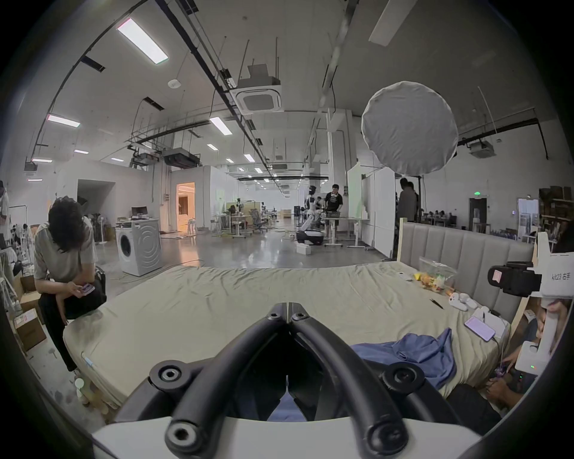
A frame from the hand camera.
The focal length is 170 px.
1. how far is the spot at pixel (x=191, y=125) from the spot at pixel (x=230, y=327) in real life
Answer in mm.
5882mm
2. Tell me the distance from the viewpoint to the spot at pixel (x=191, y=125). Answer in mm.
4182mm
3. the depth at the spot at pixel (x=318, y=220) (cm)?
452.8cm
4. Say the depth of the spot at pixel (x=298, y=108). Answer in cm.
572.2cm
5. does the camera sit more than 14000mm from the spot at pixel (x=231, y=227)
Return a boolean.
false
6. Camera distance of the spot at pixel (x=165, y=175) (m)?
6.215m
